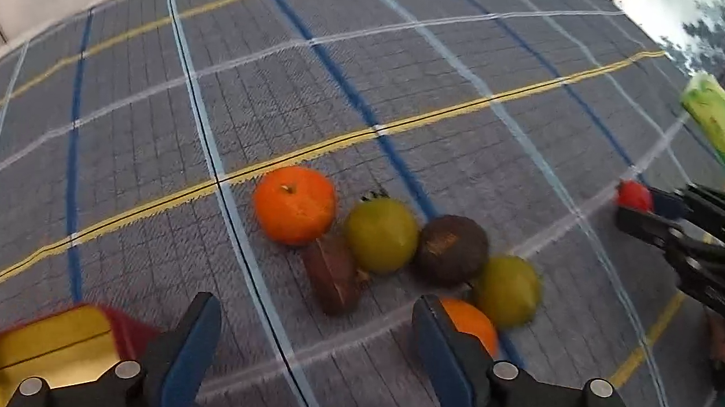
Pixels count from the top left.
Input: If the orange @ (292, 201) is towed to the right on screen, is it being pulled toward the green fruit @ (508, 289)?
Output: Yes
Input: Suppose two copies of the green fruit @ (508, 289) slid sideways at the same speed in opposite directions. Which way, right or left, is the one that exits the photo first going?
Output: Right
Input: In a photo editor, should I drag the orange @ (292, 201) left or right to bring it horizontally closer to the dark fruit @ (453, 248)?
Output: Right
Input: Viewed upside down, would the orange @ (292, 201) look lower in the photo than the green fruit @ (508, 289)?
Output: Yes
